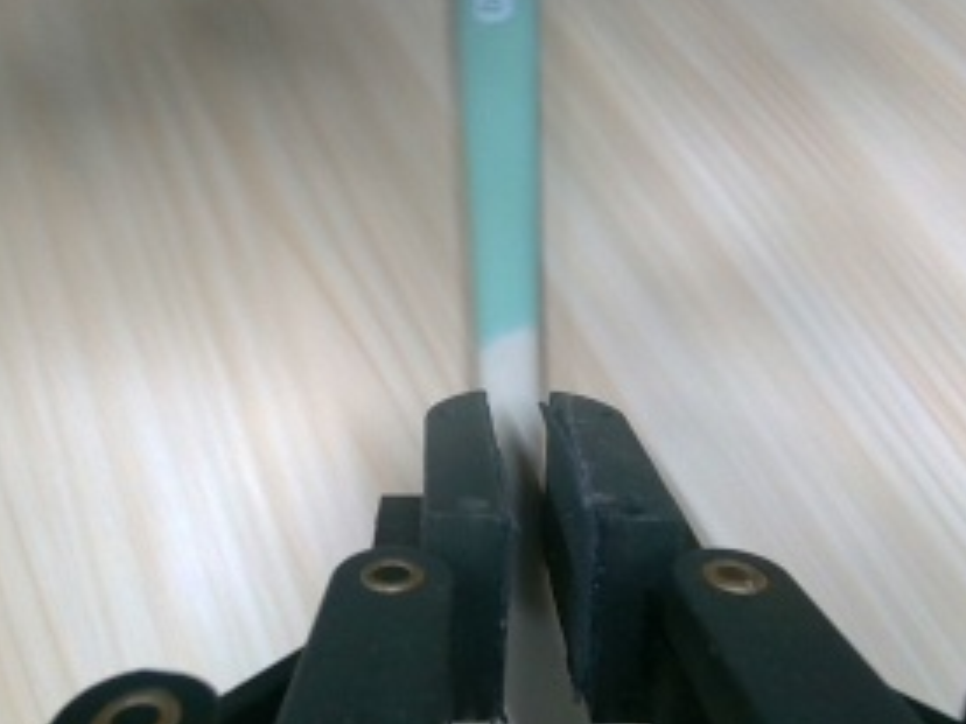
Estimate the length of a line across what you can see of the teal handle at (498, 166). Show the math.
Physical span ≈ 1.2 cm
Opposite edges: (468, 167), (538, 166)
Apparent span = sqrt((538 - 468)^2 + (167 - 166)^2) = 70 px
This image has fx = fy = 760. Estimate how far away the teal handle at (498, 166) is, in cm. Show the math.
Depth = focal length * physical span / apparent span = 760 * 1.2 / 70 = 13.0 cm
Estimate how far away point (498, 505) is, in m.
0.074
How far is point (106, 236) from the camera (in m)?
0.138
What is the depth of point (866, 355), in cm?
11.5
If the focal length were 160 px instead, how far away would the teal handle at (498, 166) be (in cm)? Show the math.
Depth = focal length * physical span / apparent span = 160 * 1.2 / 70 = 2.7 cm
